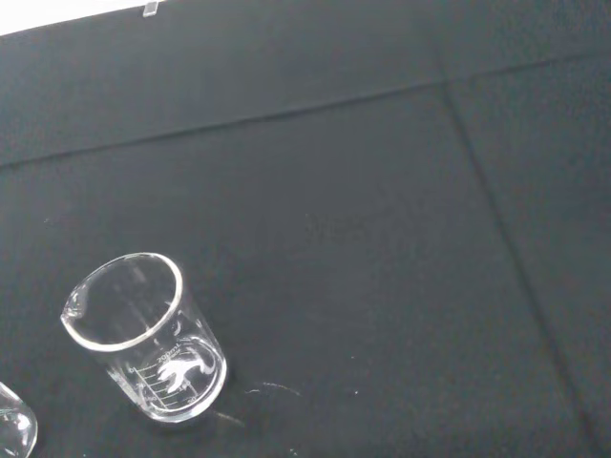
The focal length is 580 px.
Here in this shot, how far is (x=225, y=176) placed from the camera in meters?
0.54

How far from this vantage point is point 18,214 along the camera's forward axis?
56.2cm

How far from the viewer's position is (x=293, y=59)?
0.66m

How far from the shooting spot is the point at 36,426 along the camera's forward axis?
0.40m

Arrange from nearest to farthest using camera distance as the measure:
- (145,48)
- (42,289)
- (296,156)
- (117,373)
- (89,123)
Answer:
(117,373) → (42,289) → (296,156) → (89,123) → (145,48)

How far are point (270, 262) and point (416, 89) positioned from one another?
0.801 ft

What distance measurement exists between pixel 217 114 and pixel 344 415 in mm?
363

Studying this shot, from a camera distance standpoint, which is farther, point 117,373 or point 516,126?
point 516,126

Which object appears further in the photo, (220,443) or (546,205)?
(546,205)

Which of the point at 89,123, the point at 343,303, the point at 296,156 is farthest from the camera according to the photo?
the point at 89,123

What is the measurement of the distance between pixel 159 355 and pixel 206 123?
0.33 metres

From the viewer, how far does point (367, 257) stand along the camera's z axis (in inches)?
17.48

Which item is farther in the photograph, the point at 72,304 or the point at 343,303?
the point at 343,303

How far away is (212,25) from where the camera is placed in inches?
29.48

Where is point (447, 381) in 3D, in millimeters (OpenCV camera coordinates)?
(86, 94, 364)

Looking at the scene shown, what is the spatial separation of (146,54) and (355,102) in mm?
303

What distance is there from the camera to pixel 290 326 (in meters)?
0.41

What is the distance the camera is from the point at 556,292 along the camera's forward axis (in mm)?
393

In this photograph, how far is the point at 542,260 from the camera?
1.350ft

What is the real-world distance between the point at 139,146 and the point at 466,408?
1.354 ft

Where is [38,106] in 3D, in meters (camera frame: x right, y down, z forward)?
(-0.318, -0.147, 0.695)

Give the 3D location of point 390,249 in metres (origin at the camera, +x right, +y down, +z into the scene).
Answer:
(0.063, 0.015, 0.445)

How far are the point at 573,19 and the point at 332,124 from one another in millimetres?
277
